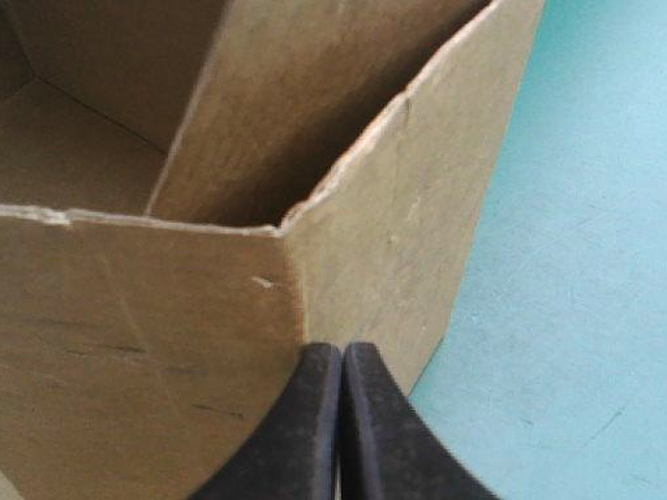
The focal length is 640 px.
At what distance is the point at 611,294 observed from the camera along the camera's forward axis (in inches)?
11.87

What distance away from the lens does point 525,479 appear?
25.7cm

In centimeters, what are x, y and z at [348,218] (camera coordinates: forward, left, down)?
(11.6, -0.3, -0.6)

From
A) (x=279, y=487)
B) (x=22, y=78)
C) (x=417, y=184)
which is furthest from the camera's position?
(x=22, y=78)

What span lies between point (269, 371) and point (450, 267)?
11.7 cm

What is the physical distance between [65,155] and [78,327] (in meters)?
0.23

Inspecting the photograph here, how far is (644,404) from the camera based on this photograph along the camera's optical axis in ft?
0.90

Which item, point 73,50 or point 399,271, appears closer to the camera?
point 399,271

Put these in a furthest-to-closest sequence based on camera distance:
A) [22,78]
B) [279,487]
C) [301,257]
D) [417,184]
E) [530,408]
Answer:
[22,78]
[530,408]
[417,184]
[301,257]
[279,487]

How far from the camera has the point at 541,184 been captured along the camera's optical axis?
0.33 m

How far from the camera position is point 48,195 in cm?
31.8

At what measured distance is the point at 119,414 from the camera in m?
0.16

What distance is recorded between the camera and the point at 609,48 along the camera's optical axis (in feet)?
1.28

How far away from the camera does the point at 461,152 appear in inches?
6.66

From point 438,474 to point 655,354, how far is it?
24.5cm

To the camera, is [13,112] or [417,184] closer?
[417,184]

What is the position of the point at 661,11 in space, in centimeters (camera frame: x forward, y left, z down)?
(41.2, -21.1, -15.4)

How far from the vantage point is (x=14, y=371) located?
0.482ft

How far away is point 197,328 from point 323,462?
0.05 metres

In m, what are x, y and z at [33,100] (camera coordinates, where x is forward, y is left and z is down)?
(0.351, 0.164, -0.082)

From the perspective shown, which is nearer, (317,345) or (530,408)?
(317,345)

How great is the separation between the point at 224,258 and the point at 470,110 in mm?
84

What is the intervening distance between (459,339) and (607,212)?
0.355 feet
